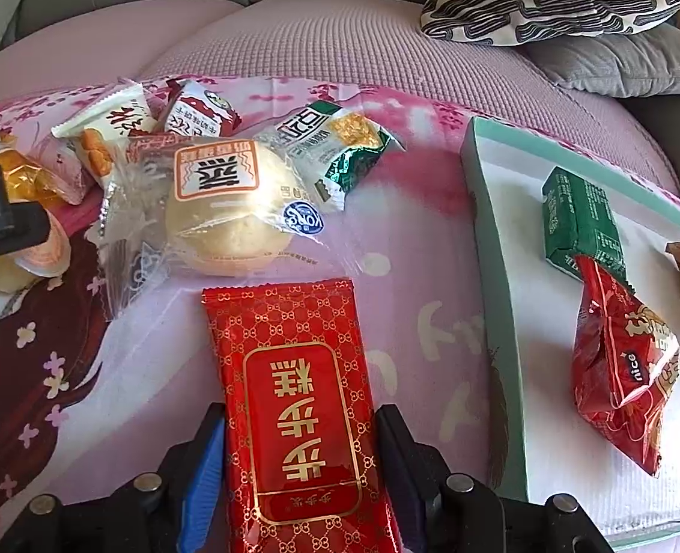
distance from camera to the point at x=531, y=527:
6.2 cm.
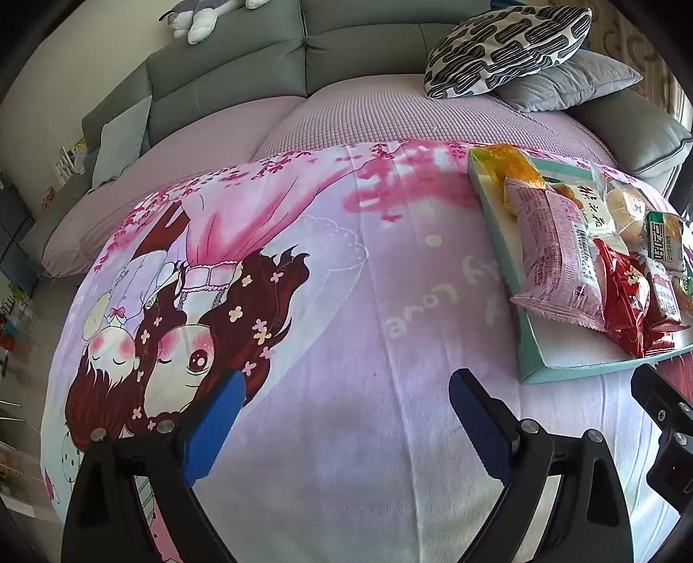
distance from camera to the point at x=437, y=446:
12.2 cm.
